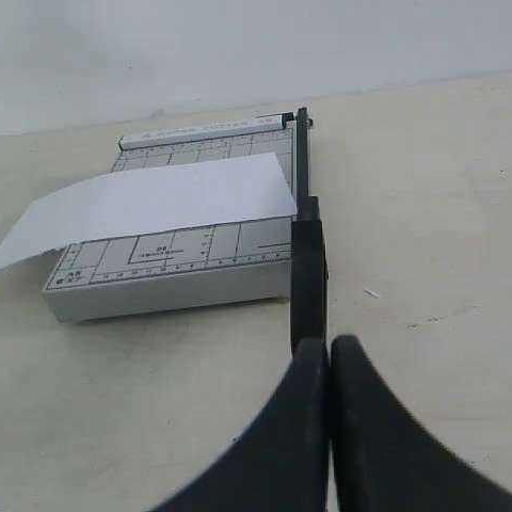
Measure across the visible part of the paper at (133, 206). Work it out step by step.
Actual size ≈ 24.5 cm
Edges: (12, 229), (284, 179)
Size in pixels = √((284 − 12)² + (229 − 179)²) = 277 px
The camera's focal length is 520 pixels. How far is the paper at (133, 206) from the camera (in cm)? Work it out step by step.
Depth = focal length × actual size / size in pixels = 520 × 24.5 / 277 = 46.0 cm
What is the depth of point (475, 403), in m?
0.299
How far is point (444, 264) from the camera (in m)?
0.393
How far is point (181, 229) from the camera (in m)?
0.404
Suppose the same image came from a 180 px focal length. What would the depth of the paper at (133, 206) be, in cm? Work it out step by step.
Depth = focal length × actual size / size in pixels = 180 × 24.5 / 277 = 15.9 cm
